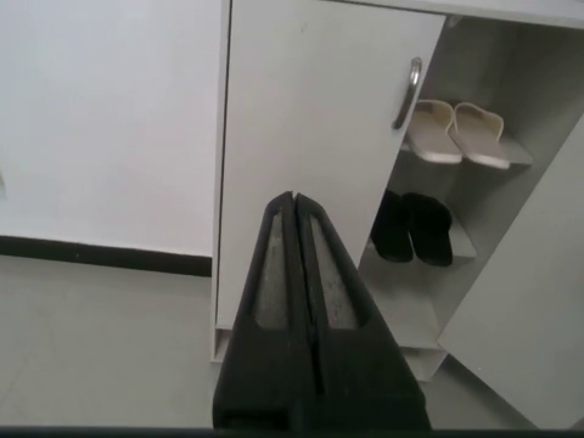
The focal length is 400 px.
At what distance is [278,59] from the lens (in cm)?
47.0

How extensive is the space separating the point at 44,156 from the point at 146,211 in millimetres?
250

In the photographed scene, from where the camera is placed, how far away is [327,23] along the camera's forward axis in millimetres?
451

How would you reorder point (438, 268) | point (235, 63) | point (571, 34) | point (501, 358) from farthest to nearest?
point (438, 268) > point (501, 358) > point (571, 34) > point (235, 63)

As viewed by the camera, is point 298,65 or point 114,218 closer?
point 298,65

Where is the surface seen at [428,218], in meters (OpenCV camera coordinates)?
(0.265, -0.001, 0.802)

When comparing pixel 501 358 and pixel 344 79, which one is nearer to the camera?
pixel 344 79

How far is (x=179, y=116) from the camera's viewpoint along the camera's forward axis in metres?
0.80

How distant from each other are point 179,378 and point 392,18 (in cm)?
78.0

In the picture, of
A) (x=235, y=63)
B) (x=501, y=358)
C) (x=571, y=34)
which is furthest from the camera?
(x=501, y=358)

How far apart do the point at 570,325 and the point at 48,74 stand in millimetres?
1021

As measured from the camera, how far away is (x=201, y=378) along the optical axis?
2.811 ft

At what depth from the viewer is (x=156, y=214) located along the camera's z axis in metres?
0.94

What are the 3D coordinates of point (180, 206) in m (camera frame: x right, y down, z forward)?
(-0.266, -0.030, 0.929)

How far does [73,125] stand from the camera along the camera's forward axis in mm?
800

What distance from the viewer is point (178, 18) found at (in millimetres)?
691

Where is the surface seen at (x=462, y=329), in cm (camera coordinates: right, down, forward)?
(32.8, 21.3, 79.2)

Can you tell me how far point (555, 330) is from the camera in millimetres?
679

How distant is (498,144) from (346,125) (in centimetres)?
27.5

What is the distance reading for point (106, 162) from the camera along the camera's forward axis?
853mm

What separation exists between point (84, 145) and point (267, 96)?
0.53m

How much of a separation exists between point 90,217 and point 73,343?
11.76 inches

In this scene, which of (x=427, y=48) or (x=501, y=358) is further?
(x=501, y=358)
